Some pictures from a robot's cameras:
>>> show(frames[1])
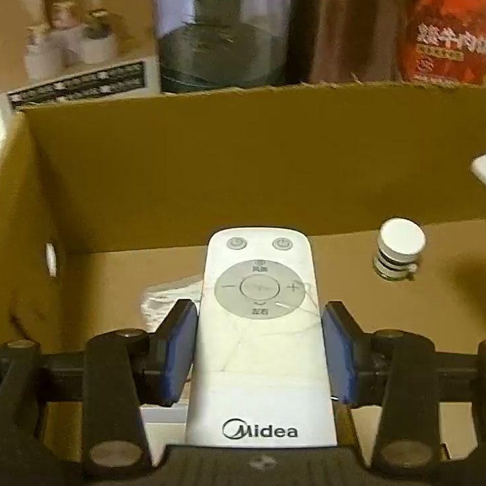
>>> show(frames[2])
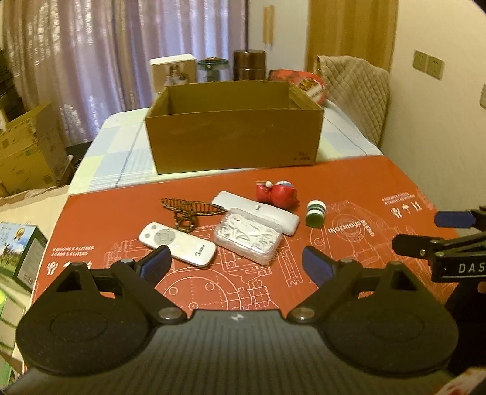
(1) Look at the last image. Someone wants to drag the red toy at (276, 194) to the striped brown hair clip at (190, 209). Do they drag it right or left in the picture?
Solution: left
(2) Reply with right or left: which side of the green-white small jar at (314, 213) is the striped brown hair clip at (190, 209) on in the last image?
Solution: left
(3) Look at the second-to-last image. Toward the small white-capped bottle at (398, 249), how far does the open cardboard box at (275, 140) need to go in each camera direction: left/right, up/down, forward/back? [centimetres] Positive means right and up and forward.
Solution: 8.1, -6.8, 2.2
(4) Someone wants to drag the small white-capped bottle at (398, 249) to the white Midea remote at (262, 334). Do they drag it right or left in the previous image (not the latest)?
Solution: left
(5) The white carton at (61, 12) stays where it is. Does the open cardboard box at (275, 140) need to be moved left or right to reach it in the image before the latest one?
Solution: left
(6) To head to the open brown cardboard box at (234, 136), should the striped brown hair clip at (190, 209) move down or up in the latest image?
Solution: up
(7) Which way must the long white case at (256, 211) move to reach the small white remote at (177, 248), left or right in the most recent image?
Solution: left
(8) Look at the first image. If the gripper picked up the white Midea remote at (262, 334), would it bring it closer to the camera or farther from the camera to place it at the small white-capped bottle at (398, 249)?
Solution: farther
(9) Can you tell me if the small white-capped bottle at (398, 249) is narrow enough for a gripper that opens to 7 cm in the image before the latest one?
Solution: yes
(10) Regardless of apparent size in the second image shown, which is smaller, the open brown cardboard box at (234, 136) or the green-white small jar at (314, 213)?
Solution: green-white small jar
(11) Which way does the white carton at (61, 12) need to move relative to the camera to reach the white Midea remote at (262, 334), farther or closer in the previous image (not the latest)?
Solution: closer
